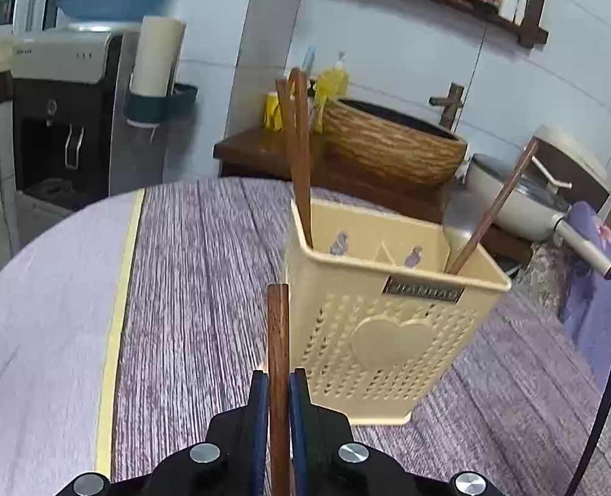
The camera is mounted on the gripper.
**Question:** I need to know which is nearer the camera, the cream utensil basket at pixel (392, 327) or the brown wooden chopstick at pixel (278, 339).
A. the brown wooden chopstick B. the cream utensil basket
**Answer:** A. the brown wooden chopstick

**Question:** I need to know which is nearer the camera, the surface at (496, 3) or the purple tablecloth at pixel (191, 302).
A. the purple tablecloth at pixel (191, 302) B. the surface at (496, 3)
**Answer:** A. the purple tablecloth at pixel (191, 302)

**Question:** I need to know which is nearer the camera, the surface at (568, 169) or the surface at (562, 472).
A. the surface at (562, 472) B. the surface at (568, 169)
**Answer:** A. the surface at (562, 472)

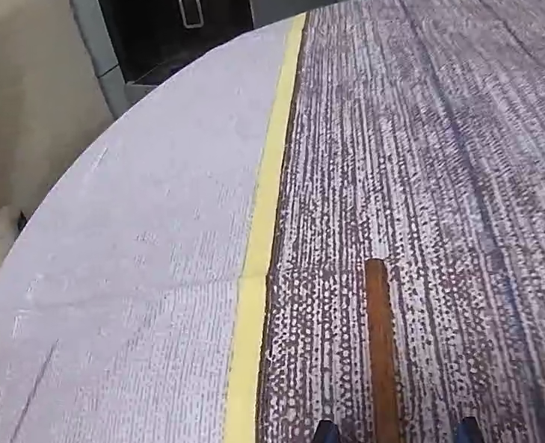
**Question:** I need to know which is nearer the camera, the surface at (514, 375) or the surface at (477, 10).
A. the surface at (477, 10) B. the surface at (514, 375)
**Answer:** B. the surface at (514, 375)

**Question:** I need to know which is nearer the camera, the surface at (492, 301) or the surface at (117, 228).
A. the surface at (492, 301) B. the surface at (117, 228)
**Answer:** A. the surface at (492, 301)

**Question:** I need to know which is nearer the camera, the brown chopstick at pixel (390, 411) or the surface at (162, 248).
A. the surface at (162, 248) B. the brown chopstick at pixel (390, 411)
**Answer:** B. the brown chopstick at pixel (390, 411)

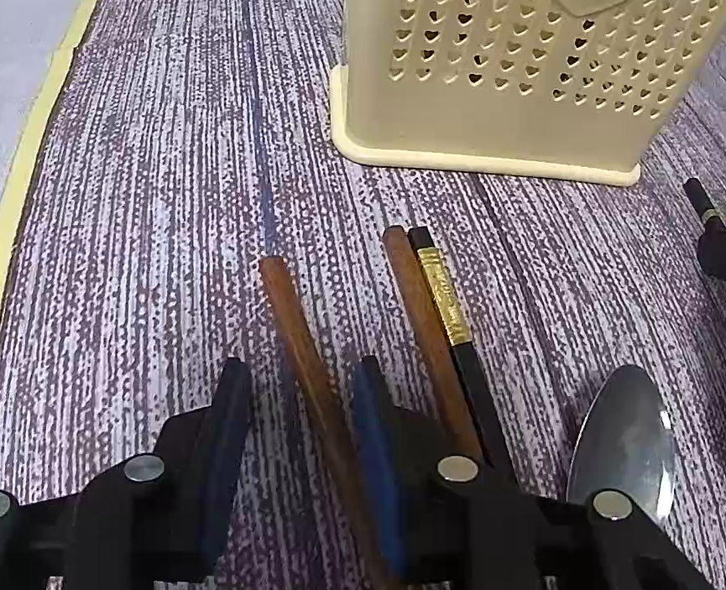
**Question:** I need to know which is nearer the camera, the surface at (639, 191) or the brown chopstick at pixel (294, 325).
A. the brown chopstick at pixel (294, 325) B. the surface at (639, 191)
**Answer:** A. the brown chopstick at pixel (294, 325)

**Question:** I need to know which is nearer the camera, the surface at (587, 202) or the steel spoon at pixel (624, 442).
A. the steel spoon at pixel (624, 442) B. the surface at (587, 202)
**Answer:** A. the steel spoon at pixel (624, 442)

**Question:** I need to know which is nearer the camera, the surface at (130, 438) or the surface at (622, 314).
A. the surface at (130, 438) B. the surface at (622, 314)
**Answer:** A. the surface at (130, 438)

